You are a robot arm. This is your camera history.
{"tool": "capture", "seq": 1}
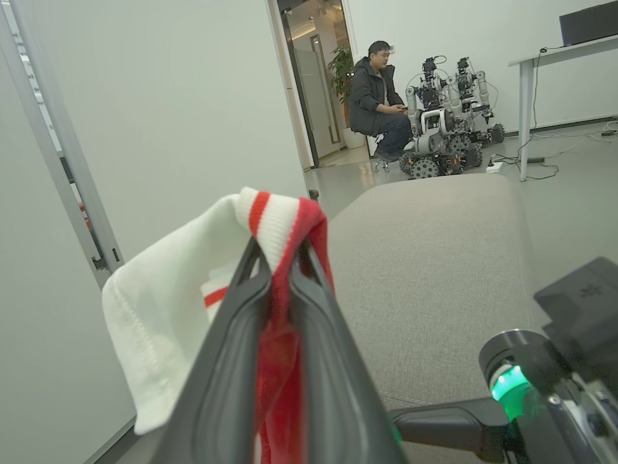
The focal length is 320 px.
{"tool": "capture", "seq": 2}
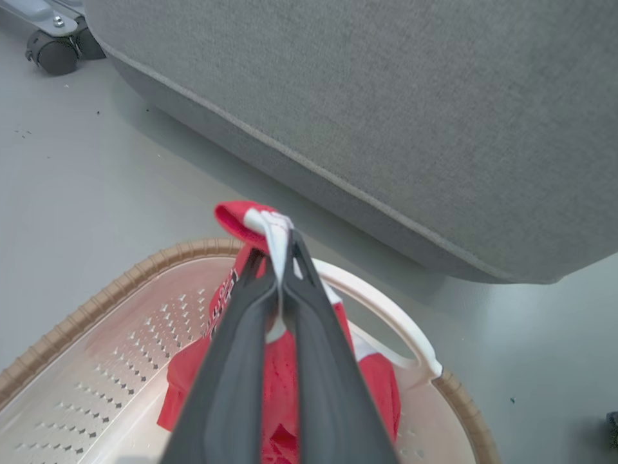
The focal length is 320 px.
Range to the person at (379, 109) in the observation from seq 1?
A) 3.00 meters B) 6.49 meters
A

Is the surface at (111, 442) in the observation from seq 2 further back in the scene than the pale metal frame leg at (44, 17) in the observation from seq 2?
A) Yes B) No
B

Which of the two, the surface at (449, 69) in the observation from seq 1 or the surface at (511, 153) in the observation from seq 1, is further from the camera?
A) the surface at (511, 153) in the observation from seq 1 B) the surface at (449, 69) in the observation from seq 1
B

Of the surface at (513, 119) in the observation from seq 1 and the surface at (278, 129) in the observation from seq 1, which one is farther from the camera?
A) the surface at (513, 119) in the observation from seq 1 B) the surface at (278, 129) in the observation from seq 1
A

